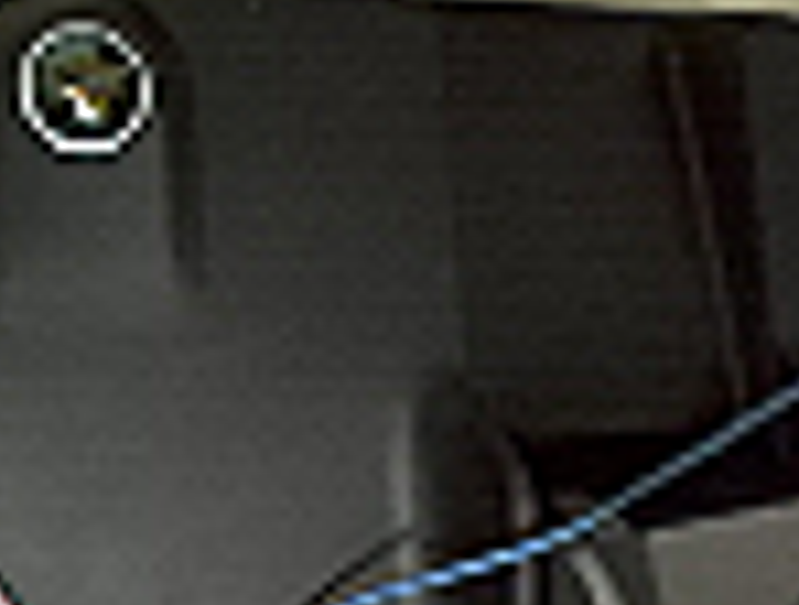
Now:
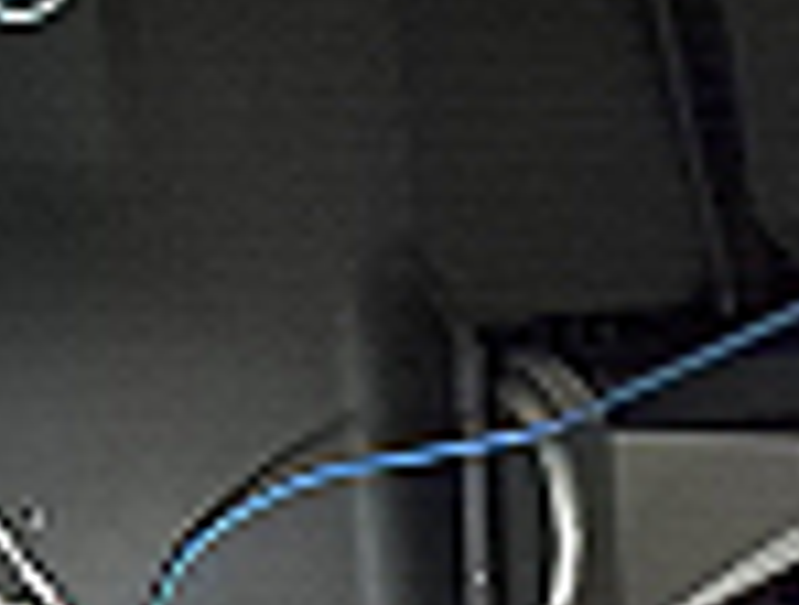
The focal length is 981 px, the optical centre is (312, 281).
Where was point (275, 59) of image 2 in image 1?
[334, 191]
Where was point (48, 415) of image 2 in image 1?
[110, 554]
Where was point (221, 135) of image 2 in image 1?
[281, 267]
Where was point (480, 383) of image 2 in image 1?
[536, 529]
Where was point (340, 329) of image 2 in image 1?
[393, 463]
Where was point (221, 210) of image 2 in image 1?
[281, 344]
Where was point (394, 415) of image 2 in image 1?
[446, 551]
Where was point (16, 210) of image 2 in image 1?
[80, 346]
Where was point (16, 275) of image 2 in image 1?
[79, 412]
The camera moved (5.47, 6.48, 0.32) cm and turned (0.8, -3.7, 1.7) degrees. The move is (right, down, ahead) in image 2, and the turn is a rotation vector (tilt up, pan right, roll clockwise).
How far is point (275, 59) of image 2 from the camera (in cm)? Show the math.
Match in image 1: (334, 191)
Lens distortion: small
With the camera's turn undone = (334, 191) rotated by (-0.8, 3.7, -1.7) degrees = (395, 203)
Parallax in y = 203 - 59 = 144 px
Pixels from centre = 203 - 281 = -78 px
Depth = (focal length · move down - pixels from centre · move ahead) / parallax = (981 · 6.48 - (-78) · 0.32) / 144 = (6356.88 - (-24.96)) / 144 = 6381.84 / 144 = 44.3 cm
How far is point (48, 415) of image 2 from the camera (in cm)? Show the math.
Match in image 1: (110, 554)
Lens distortion: small
With the camera's turn undone = (110, 554) rotated by (-0.8, 3.7, -1.7) degrees = (183, 571)
Parallax in y = 571 - 415 = 156 px
Pixels from centre = 571 - 281 = 290 px
Depth = (focal length · move down - pixels from centre · move ahead) / parallax = (981 · 6.48 - 290 · 0.32) / 156 = (6356.88 - 92.8) / 156 = 6264.08 / 156 = 40.2 cm
